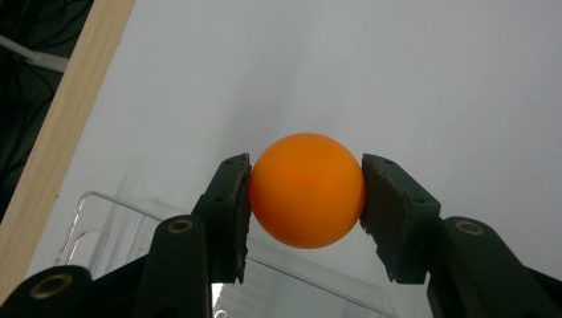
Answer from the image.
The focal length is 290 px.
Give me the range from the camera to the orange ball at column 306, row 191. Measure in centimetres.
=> 7.8 centimetres
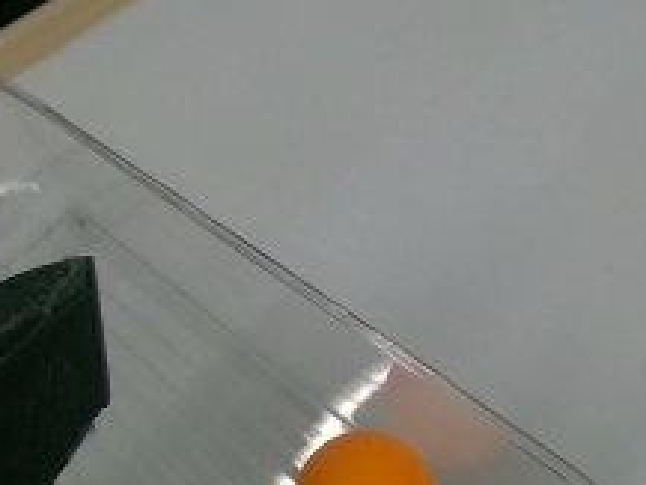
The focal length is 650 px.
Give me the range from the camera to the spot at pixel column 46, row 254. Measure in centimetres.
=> 29.6 centimetres
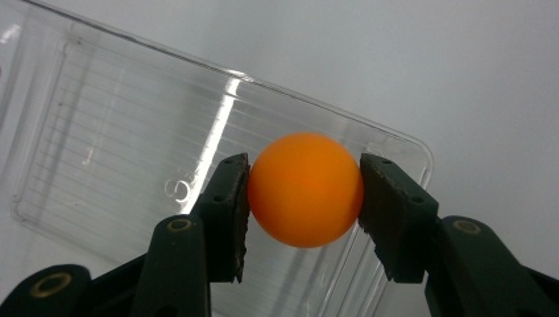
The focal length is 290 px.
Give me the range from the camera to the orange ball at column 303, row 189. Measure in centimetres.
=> 7.7 centimetres
